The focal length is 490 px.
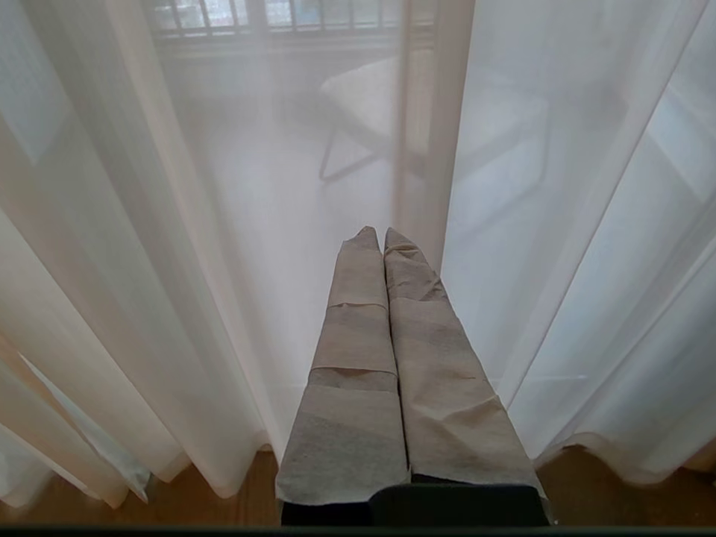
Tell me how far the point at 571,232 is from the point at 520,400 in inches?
16.37

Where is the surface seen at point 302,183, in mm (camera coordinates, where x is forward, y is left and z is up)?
(531, 61, 93)

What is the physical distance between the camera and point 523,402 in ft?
2.943

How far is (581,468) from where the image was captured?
1099mm

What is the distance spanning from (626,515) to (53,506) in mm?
1260

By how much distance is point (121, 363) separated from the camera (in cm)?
68.2

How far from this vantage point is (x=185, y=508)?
3.459 feet

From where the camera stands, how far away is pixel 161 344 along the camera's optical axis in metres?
0.737

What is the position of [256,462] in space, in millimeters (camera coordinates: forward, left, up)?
(1116, 237, -454)

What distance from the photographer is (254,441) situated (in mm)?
1099

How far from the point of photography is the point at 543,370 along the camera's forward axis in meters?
0.843

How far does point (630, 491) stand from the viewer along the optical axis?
1061mm

